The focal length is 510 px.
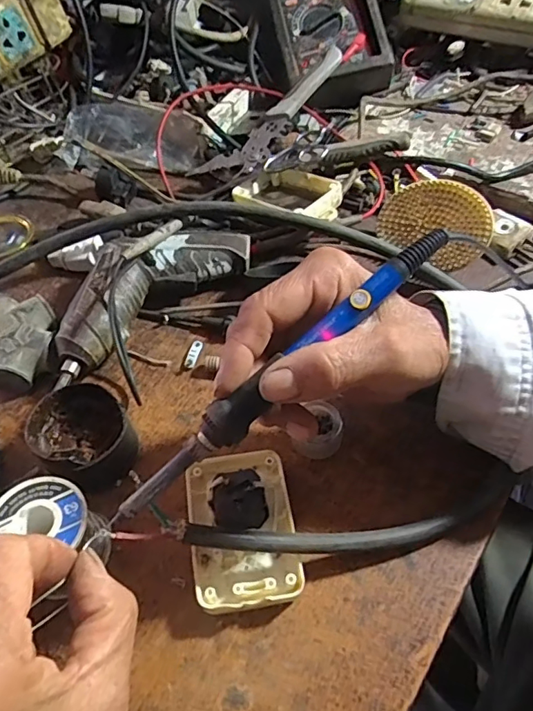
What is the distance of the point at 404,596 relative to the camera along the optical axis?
283 millimetres

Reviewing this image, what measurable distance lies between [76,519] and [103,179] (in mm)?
347

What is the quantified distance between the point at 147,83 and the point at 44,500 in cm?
48.1

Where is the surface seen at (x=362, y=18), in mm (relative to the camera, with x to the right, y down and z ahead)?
(103, -360, 559)

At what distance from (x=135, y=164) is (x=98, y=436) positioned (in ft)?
1.065

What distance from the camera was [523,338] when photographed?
274 millimetres

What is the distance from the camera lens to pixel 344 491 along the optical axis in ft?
1.059

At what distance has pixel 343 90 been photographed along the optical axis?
1.804 feet

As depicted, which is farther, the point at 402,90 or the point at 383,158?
the point at 402,90

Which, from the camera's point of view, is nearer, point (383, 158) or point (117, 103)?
point (383, 158)

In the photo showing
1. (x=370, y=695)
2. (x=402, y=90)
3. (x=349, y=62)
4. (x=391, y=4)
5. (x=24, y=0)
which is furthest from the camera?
(x=391, y=4)

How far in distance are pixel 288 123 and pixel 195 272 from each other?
200 millimetres

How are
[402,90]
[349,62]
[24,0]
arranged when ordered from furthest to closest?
1. [402,90]
2. [349,62]
3. [24,0]

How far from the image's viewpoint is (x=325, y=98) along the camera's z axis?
555 millimetres

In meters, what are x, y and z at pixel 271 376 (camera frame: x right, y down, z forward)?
(0.002, 0.010, 0.226)

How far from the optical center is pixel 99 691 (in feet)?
0.588

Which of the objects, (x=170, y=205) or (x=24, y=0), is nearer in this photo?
(x=170, y=205)

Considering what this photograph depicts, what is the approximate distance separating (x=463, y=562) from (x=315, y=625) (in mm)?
95

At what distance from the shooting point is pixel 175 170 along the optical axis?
0.537 m

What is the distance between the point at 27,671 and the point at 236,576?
0.148 metres

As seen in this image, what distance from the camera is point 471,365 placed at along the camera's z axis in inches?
10.44

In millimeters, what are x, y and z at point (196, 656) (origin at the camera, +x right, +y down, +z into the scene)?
(-37, 161, 266)

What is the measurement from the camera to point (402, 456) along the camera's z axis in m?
0.337
